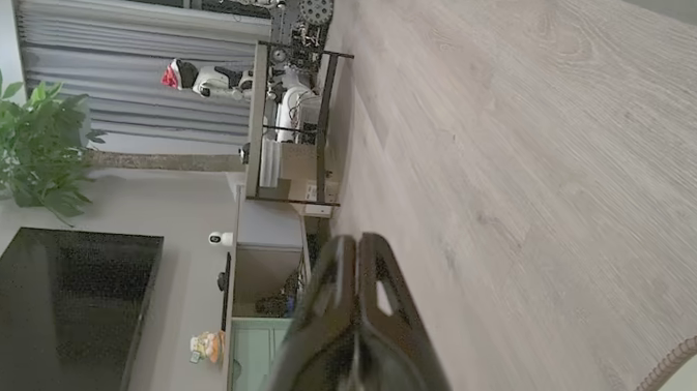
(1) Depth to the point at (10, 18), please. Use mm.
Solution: ~3713 millimetres
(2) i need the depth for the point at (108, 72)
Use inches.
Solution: ~157.0 inches
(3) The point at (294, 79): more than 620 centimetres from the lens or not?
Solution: no
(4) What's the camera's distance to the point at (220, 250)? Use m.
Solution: ~2.967 metres
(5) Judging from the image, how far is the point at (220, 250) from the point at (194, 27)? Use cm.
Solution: ~187.0 centimetres
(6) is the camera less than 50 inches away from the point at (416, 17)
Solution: no
